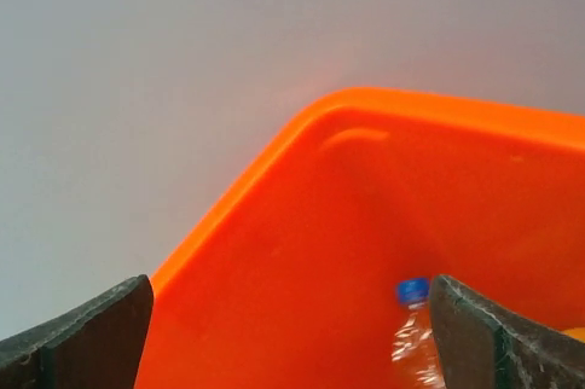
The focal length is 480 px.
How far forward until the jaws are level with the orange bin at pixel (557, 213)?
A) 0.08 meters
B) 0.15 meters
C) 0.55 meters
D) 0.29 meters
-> A
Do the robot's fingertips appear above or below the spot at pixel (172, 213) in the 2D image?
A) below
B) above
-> A
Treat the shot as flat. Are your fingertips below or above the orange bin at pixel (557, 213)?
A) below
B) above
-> A
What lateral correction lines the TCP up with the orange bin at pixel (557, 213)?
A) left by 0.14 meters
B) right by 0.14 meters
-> B
